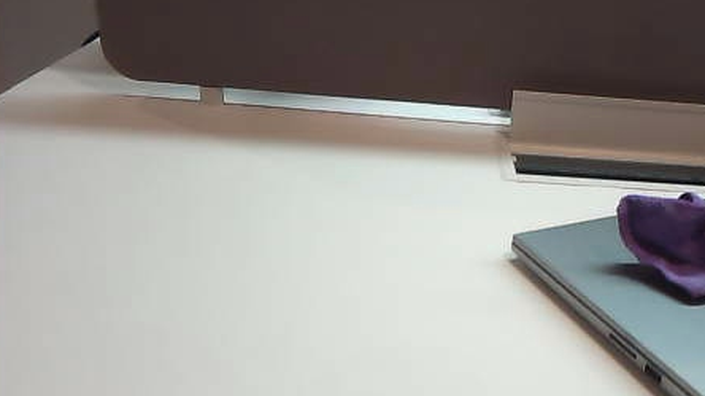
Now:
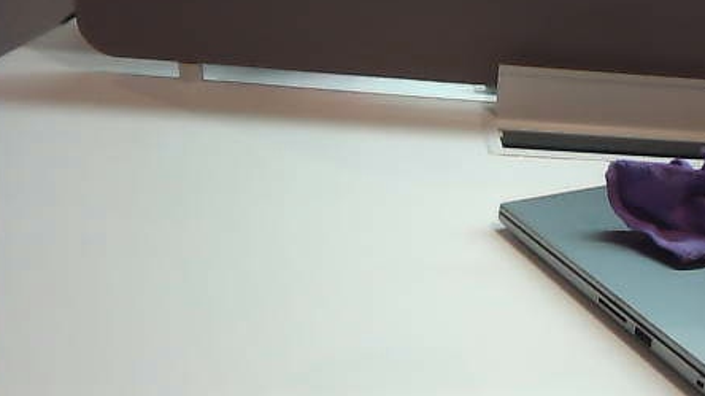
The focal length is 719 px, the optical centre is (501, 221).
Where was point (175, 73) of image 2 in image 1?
[197, 97]
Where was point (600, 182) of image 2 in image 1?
[612, 212]
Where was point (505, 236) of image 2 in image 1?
[518, 266]
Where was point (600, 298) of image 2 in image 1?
[611, 333]
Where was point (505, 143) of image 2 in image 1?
[519, 169]
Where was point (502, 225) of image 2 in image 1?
[515, 255]
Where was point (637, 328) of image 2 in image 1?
[647, 365]
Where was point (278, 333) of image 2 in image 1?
[297, 366]
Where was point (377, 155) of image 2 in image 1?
[393, 181]
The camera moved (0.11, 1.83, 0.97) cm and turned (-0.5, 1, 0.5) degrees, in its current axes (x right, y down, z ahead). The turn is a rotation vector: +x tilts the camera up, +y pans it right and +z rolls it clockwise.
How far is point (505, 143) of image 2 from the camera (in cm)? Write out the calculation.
Match in image 1: (519, 169)
Lens distortion: small
With the camera's turn undone = (519, 169) rotated by (0.5, -1, -0.5) degrees = (506, 163)
Disparity in y = 163 − 143 = 20 px
Pixels from centre = 163 − 221 = -58 px
Depth = (focal length × move down − pixels from centre × move ahead) ÷ disparity = (719 × 1.83 − (-58) × 0.97) ÷ 20 = (1315.77 − (-56.26)) ÷ 20 = 1372.03 ÷ 20 = 68.6 cm
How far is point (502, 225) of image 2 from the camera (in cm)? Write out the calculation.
Match in image 1: (515, 255)
Lens distortion: small
With the camera's turn undone = (515, 255) rotated by (0.5, -1, -0.5) degrees = (503, 249)
Disparity in y = 249 − 225 = 24 px
Pixels from centre = 249 − 221 = 28 px
Depth = (focal length × move down − pixels from centre × move ahead) ÷ disparity = (719 × 1.83 − 28 × 0.97) ÷ 24 = (1315.77 − 27.16) ÷ 24 = 1288.61 ÷ 24 = 53.7 cm
